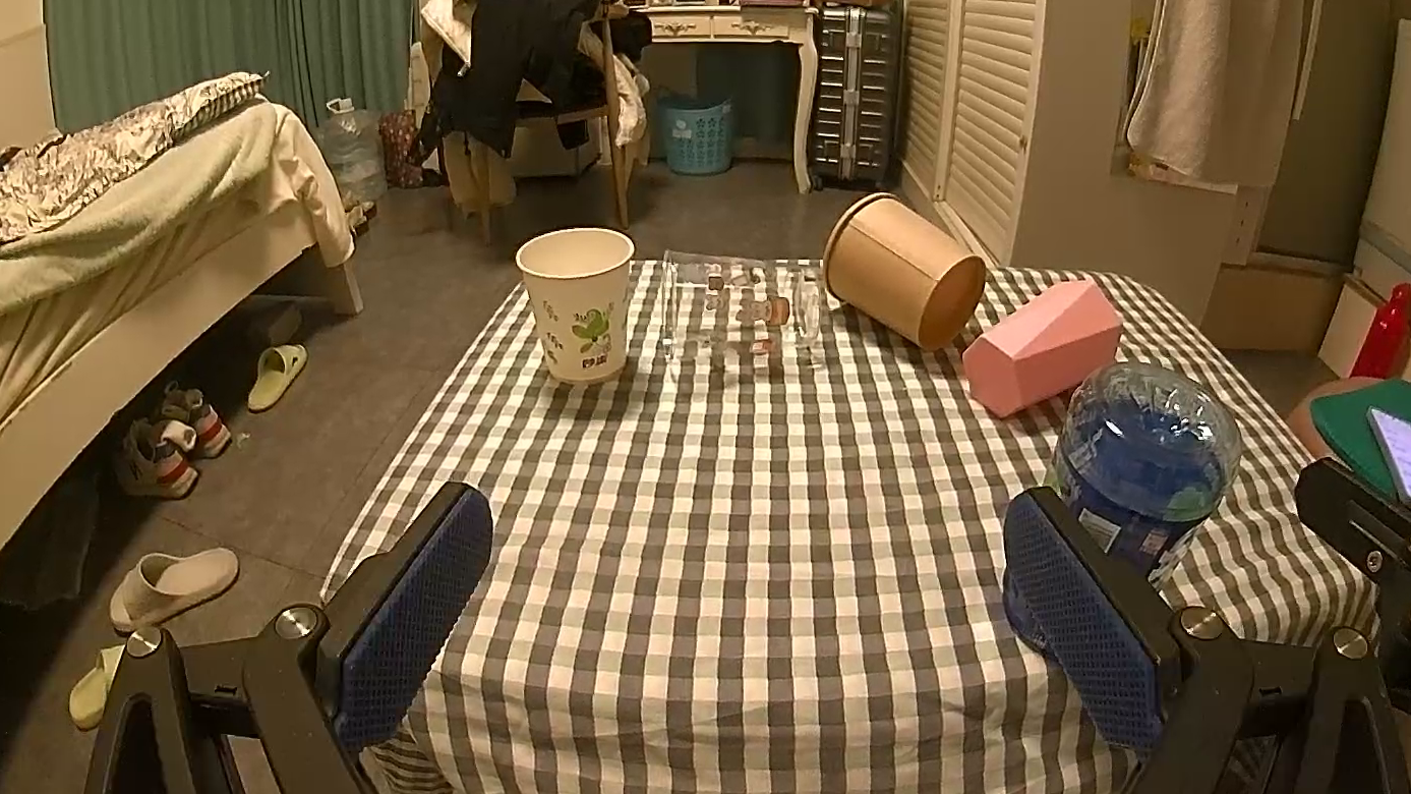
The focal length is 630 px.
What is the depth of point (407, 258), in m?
1.773
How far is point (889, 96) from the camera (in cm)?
217.1
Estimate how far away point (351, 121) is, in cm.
212.9
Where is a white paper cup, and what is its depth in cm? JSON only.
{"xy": [580, 347], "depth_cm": 36.2}
